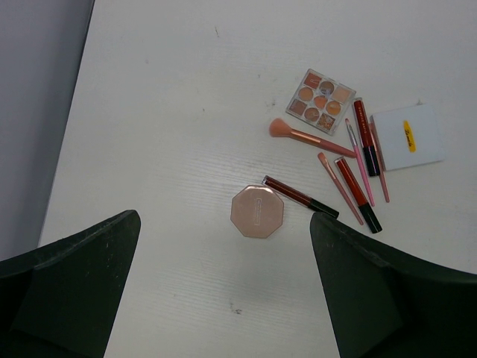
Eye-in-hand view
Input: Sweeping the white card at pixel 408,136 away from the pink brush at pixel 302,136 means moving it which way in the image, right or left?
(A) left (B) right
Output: (B) right
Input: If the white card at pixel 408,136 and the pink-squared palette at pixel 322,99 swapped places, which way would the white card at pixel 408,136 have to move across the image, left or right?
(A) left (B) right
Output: (A) left
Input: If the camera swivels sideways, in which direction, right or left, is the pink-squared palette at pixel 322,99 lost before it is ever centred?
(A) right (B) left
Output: (B) left
